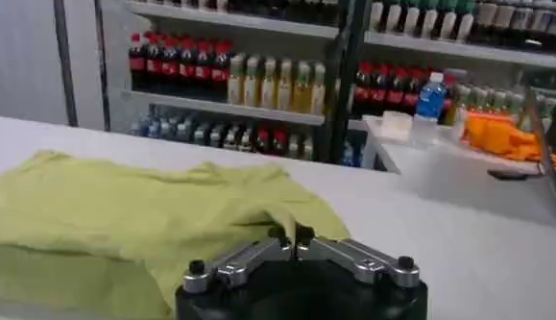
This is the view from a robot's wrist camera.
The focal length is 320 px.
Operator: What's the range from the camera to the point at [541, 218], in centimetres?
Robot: 55.6 cm
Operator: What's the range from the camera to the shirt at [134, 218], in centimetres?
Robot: 40.6 cm
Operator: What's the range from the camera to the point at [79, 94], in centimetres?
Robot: 203.2 cm
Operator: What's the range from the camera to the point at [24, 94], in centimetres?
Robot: 206.2 cm
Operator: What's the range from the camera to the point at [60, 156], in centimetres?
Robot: 55.4 cm
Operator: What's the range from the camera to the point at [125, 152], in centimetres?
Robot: 61.8 cm
